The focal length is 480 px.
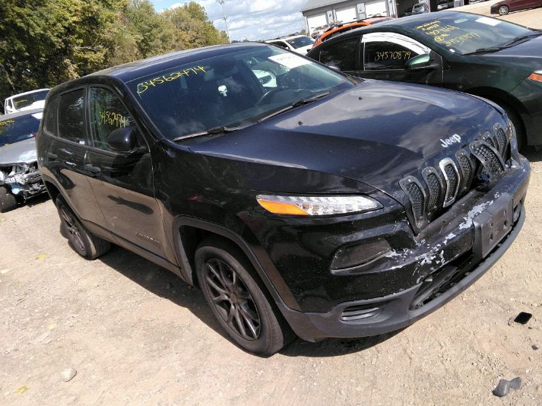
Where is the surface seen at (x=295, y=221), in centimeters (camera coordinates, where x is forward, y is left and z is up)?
(234, -12, -9)

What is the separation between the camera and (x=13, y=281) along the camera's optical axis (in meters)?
5.24

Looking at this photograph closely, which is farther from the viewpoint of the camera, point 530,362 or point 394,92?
point 394,92

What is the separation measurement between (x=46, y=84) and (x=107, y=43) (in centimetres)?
631

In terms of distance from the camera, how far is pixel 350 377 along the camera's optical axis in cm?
273

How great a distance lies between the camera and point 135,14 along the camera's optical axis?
5558 cm

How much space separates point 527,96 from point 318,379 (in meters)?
3.34

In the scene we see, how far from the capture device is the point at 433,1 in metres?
65.0

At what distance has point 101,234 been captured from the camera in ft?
14.4

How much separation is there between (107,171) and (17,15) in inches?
818

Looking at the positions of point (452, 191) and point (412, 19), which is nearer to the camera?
point (452, 191)

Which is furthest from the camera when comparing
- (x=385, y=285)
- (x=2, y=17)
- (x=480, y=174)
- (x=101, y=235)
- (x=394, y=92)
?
(x=2, y=17)

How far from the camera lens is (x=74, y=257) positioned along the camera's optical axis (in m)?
5.53

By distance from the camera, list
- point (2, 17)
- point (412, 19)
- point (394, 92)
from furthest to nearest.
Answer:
1. point (2, 17)
2. point (412, 19)
3. point (394, 92)

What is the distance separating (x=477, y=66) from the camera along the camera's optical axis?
472 cm

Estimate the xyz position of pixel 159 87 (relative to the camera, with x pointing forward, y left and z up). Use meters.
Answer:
(3.42, 0.78, 0.81)

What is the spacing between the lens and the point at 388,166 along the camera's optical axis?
241 cm

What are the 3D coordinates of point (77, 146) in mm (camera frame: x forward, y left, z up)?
(4134, 1636, 479)

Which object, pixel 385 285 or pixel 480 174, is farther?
pixel 480 174

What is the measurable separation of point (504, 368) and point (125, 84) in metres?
2.97

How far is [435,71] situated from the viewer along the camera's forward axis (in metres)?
5.07

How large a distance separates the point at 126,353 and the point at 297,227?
1877 mm

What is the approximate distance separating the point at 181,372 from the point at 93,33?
2655 cm
